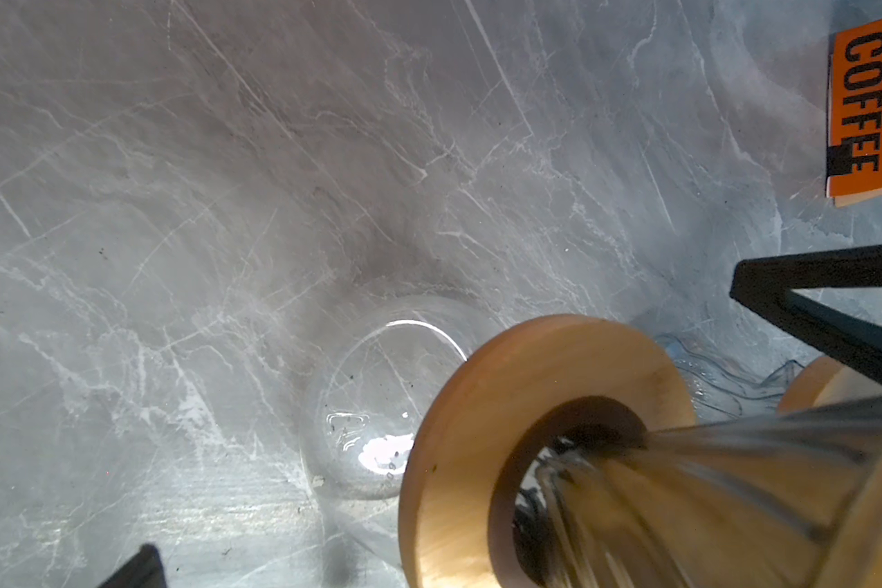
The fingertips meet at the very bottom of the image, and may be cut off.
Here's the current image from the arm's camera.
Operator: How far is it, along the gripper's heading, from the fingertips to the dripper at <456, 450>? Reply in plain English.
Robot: In the gripper's forward direction, the gap from the tips to the dripper at <456, 450> measures 26 mm.
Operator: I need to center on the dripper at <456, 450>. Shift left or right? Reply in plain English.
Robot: Relative to the end effector, the dripper at <456, 450> falls on the right.
